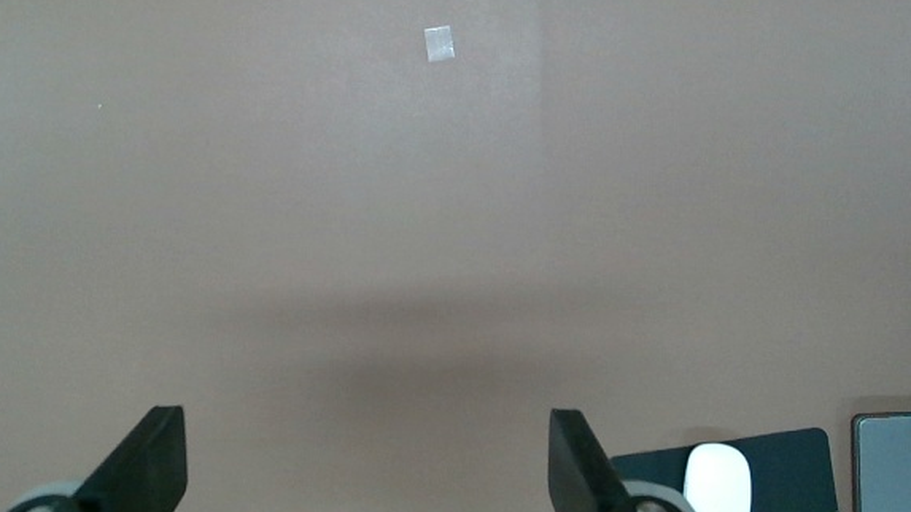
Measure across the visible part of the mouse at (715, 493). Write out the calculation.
Actual span ≈ 6.1 cm
Edge pixels: (684, 493), (751, 493)
Span in the image = 751 - 684 = 67 px
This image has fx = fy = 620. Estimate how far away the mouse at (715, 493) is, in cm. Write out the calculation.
Distance from the camera = focal length · actual span / span in the image = 620 · 6.1 / 67 = 56.4 cm
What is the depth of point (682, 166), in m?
0.561
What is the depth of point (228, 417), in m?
0.592
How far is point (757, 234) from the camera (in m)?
0.561
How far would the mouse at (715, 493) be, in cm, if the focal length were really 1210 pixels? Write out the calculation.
Distance from the camera = focal length · actual span / span in the image = 1210 · 6.1 / 67 = 110.2 cm
